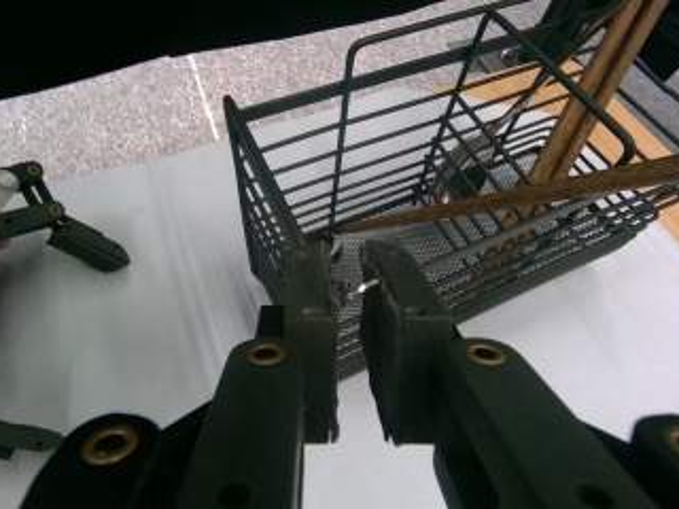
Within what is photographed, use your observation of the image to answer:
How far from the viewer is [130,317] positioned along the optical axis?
25.0cm

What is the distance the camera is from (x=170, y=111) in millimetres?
1208

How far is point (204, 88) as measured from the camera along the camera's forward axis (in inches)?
49.83

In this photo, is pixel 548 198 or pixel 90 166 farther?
pixel 90 166

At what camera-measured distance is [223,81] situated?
128.6 centimetres

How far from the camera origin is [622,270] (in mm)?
301

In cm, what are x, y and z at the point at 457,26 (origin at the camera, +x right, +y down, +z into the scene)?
(37.6, -73.5, 151.1)

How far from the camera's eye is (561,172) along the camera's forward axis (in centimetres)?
22.4

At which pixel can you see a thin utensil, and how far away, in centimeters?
(535, 191), 16.5 centimeters

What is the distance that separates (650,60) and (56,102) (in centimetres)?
150.4

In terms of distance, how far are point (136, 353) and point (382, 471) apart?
0.141 meters

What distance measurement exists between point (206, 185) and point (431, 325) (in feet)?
0.821

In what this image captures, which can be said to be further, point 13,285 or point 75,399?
point 13,285

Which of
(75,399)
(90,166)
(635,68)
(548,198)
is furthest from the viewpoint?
(635,68)

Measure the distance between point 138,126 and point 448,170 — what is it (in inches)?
44.65

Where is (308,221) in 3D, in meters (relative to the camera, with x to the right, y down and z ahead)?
(-0.020, -0.021, 0.292)

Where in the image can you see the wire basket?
[366,136]

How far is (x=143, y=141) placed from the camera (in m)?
1.149

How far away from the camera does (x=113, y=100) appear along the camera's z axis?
1208 mm
